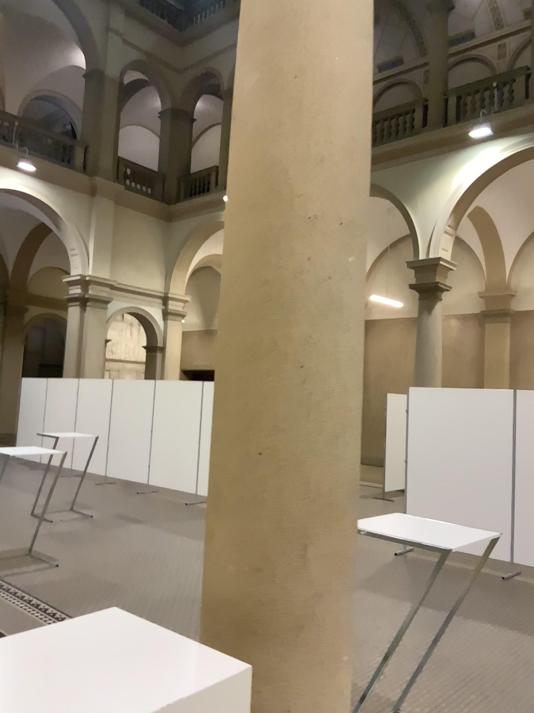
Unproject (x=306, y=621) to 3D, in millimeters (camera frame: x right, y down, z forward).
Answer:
(124, 842, 1843)

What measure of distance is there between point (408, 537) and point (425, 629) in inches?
81.1

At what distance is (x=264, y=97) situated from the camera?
6.65ft

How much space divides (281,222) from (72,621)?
1365mm

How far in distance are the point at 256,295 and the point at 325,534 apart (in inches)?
31.5

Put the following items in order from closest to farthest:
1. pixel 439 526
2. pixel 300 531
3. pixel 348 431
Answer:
pixel 300 531
pixel 348 431
pixel 439 526

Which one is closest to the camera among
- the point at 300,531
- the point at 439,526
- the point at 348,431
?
the point at 300,531

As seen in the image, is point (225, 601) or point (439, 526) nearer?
point (225, 601)

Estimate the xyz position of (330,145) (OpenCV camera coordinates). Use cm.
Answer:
(22, -68, 199)

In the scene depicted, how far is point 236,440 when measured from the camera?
6.34 ft

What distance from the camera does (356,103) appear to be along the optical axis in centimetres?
207

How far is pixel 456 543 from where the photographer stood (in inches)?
111

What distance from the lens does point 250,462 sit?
1.90 m

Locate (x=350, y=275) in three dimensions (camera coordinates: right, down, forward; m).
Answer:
(0.29, -0.25, 2.03)

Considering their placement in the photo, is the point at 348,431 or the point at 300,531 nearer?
the point at 300,531

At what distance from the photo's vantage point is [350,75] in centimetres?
205

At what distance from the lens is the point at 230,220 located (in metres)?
2.08

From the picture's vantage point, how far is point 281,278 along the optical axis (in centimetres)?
193

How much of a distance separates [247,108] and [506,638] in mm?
4210

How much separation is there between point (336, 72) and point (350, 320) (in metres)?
0.84

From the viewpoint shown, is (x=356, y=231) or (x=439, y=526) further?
(x=439, y=526)

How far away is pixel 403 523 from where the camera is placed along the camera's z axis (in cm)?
292

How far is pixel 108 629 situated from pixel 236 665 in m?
0.40
